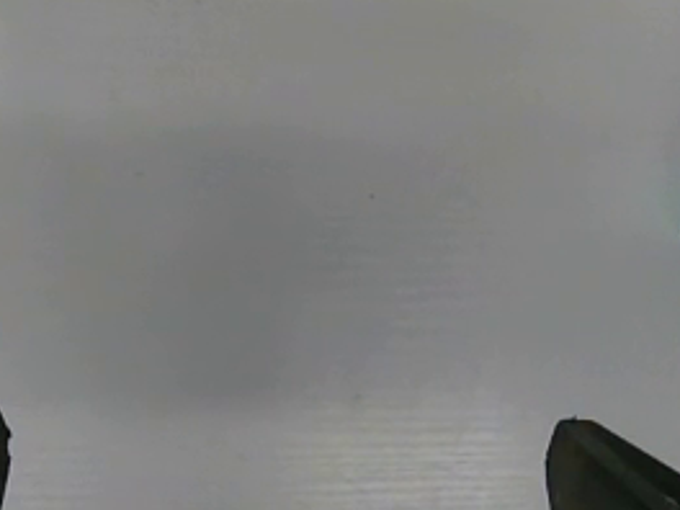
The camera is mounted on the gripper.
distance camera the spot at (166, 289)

32.6 centimeters.

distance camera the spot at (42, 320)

31.4 centimeters.

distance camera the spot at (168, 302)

32.6 centimeters.

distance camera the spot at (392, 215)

34.6 centimeters.

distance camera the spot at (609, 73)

36.2 centimeters.

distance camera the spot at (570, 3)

35.2 centimeters.

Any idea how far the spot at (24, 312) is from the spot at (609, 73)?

21.5 centimeters.

